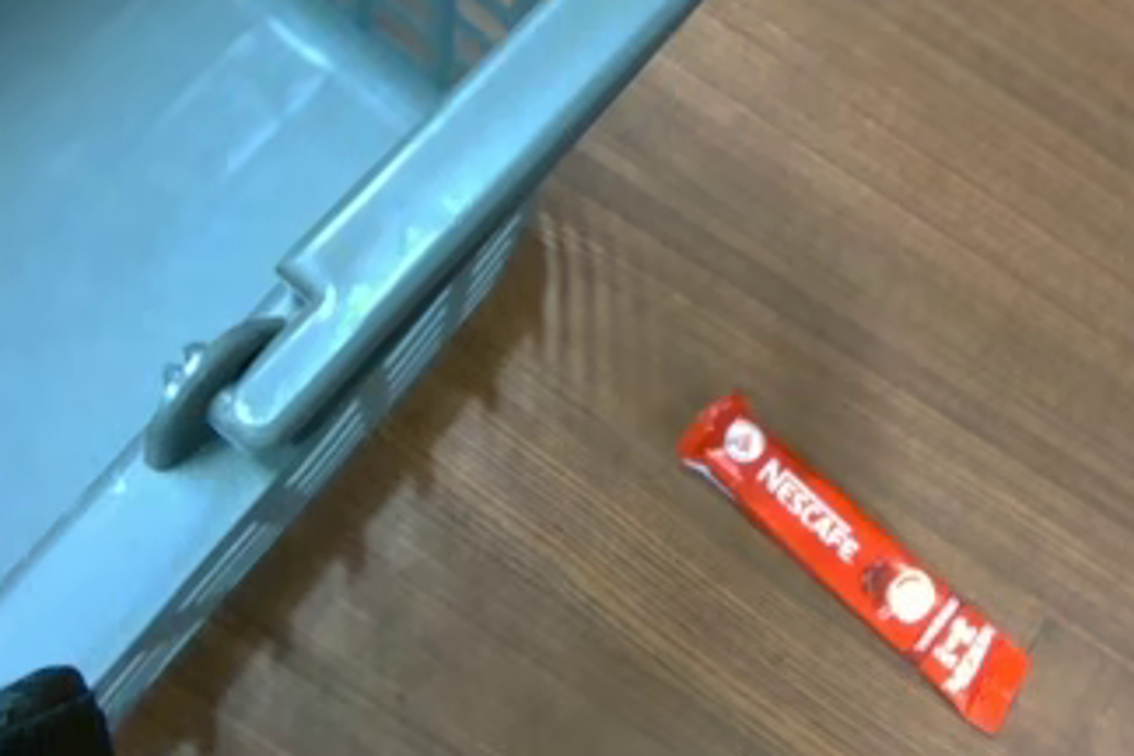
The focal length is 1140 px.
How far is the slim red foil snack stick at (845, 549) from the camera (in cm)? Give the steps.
Physical span ≈ 15.5 cm
Opposite edges: (698, 417), (1010, 698)
Apparent span = √((1010 - 698)² + (698 - 417)²) = 420 px
Distance = focal length × physical span / apparent span = 1140 × 15.5 / 420 = 42.1 cm
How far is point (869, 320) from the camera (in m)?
0.453
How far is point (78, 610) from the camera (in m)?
0.131
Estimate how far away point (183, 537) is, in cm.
13.5
